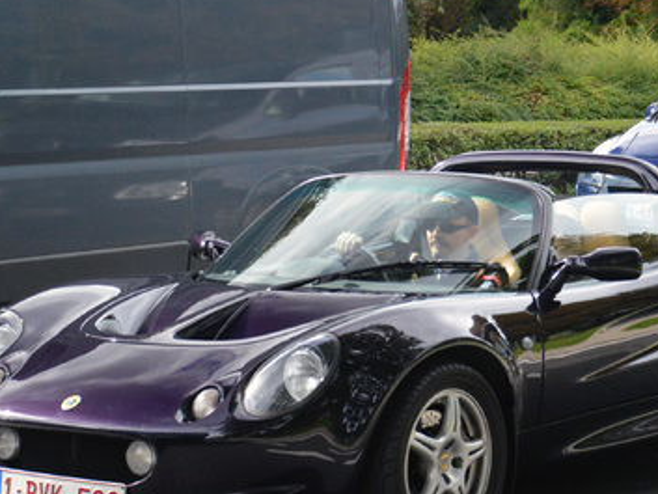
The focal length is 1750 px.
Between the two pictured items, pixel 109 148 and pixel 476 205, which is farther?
pixel 109 148

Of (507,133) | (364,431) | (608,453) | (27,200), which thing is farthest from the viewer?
(507,133)

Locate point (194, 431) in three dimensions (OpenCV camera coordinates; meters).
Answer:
(-0.38, 0.52, 4.93)

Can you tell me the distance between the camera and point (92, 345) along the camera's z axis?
5.50 m

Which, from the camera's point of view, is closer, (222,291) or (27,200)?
(222,291)

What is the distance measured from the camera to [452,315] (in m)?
5.44

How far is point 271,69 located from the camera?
9.66 m

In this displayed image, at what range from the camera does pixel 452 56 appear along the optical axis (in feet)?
83.4

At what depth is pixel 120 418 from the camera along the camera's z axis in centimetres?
503

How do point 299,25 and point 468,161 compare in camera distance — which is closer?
point 468,161

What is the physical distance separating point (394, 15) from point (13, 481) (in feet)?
18.9

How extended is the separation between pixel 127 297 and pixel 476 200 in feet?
4.11

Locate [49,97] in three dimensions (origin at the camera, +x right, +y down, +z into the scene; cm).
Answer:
(-136, -73, 859)

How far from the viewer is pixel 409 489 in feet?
17.2

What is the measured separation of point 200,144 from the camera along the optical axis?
9328 mm

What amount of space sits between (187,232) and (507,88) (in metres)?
16.1

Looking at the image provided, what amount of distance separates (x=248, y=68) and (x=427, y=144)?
9562mm

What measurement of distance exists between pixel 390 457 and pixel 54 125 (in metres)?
4.03

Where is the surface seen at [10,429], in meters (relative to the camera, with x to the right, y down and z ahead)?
(-0.95, 0.54, 5.26)

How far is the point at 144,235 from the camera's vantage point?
9.05m

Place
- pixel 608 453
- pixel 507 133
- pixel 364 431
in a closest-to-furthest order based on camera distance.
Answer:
pixel 364 431, pixel 608 453, pixel 507 133

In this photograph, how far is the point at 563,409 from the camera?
580cm

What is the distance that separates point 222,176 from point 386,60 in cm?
148
